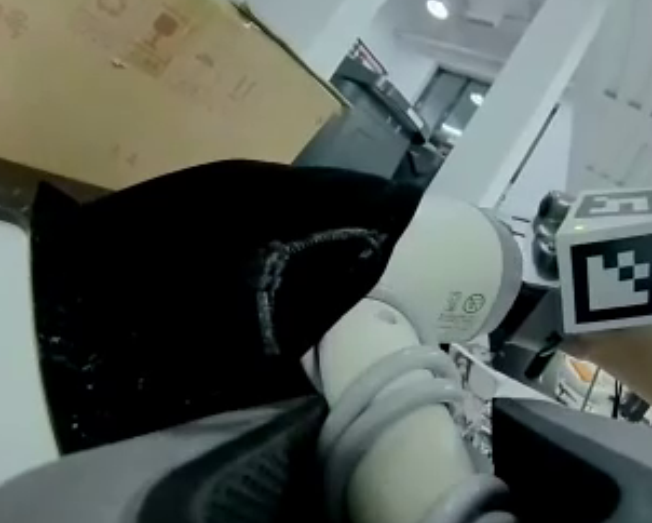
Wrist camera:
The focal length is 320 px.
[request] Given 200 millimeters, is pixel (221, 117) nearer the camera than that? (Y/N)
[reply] N
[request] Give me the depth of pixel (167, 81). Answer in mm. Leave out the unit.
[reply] 340
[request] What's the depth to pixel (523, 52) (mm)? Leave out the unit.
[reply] 1090
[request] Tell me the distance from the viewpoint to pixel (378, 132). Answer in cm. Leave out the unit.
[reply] 107.9
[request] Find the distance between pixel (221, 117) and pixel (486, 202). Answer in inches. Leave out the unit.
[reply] 44.4
